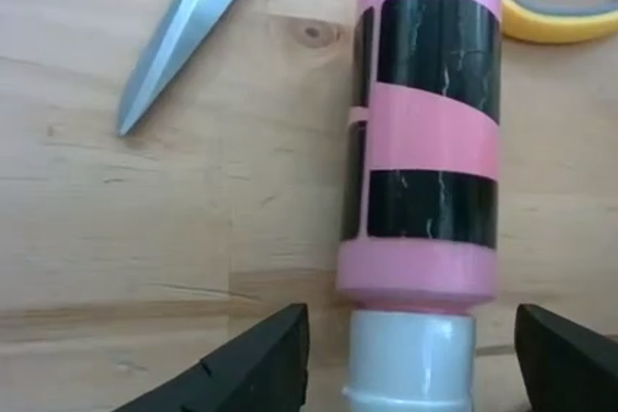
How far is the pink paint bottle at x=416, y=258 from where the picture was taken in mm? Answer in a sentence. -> The camera is 87 mm from the pink paint bottle.
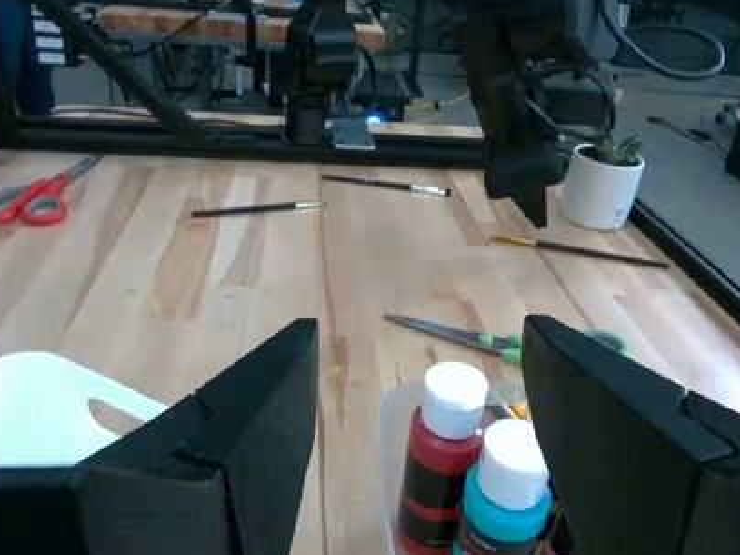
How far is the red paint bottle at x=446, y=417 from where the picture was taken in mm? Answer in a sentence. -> The camera is 242 mm from the red paint bottle at x=446, y=417.
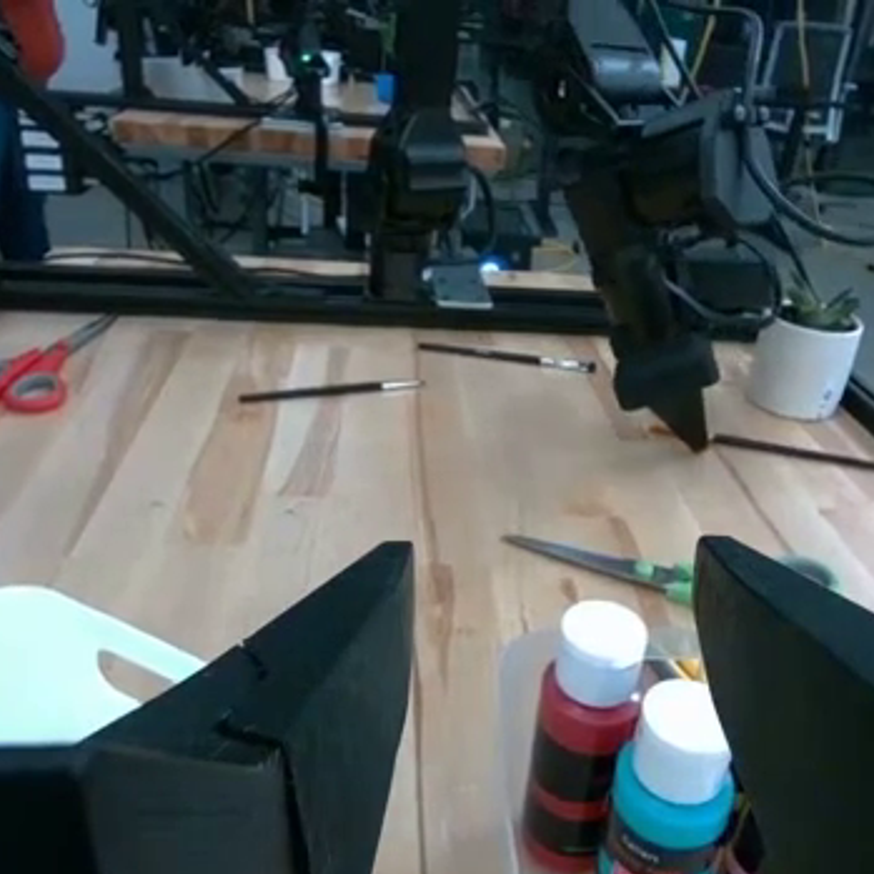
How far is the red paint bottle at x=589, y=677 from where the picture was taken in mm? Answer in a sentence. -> The camera is 242 mm from the red paint bottle at x=589, y=677.
